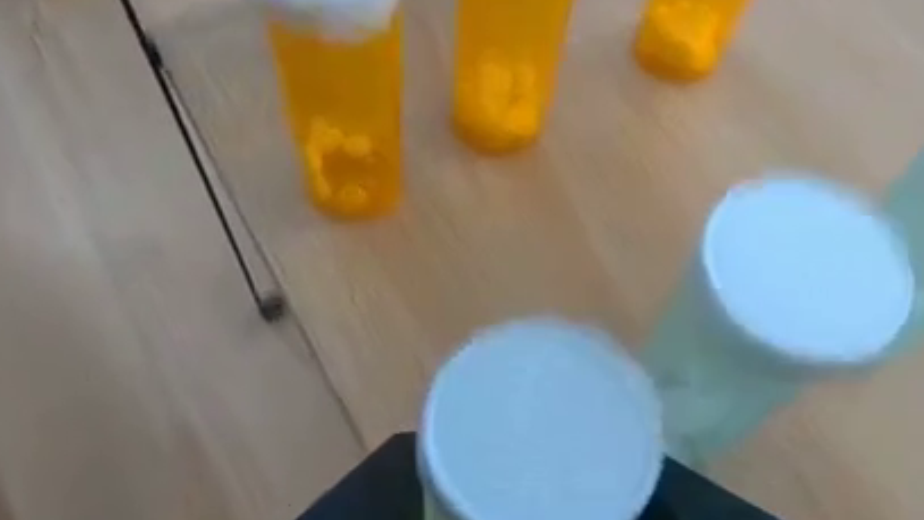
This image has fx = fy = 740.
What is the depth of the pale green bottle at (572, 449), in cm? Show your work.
Physical size ≈ 2.6 cm
Opposite edges: (421, 471), (661, 437)
Size in pixels = √((661 − 421)² + (471 − 437)²) = 242 px
Depth = focal length × physical size ÷ size in pixels = 740 × 2.6 ÷ 242 = 8.0 cm
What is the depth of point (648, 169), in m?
0.17
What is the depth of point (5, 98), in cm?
36.0
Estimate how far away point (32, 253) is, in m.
0.32
